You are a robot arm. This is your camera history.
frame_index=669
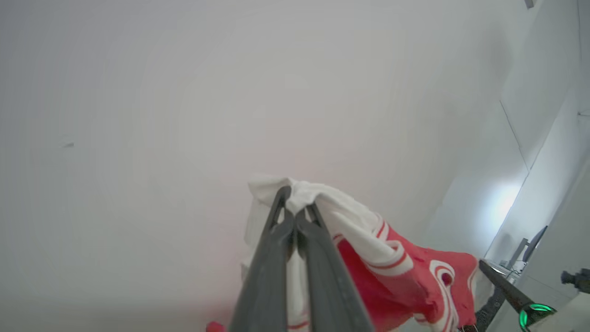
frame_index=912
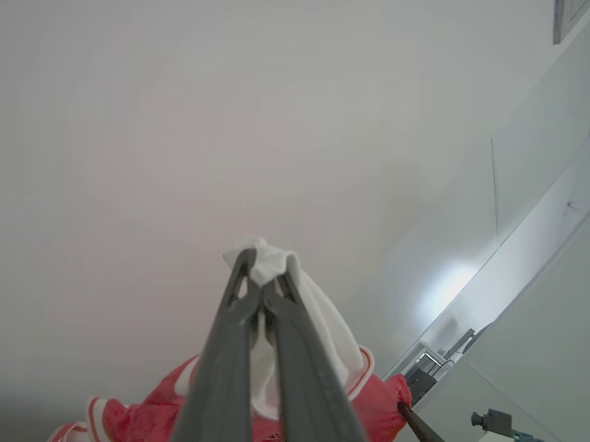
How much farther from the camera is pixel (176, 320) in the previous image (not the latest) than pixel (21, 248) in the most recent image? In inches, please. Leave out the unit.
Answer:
2.1
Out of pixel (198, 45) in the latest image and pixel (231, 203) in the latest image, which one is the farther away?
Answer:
pixel (231, 203) in the latest image
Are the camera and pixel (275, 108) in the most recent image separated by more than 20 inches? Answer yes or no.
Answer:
No
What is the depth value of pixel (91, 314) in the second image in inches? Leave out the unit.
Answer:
12.4
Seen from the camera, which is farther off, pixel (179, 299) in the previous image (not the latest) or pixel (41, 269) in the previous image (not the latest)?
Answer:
pixel (179, 299) in the previous image (not the latest)
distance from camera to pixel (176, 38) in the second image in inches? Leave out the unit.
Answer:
10.1
